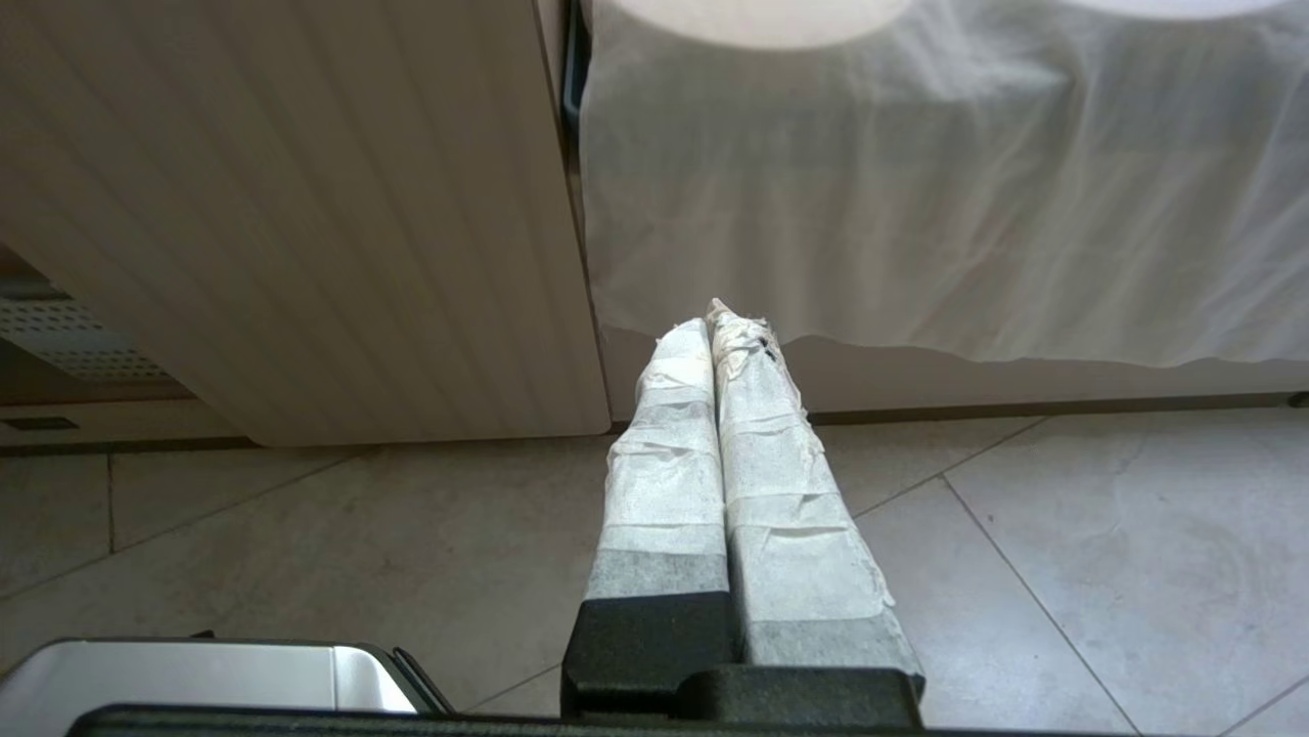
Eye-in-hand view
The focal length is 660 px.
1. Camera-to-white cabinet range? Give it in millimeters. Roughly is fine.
455 millimeters
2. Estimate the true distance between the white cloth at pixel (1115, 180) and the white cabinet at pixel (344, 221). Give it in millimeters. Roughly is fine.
540 millimeters
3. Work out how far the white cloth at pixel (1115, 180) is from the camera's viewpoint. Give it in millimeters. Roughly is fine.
451 millimeters
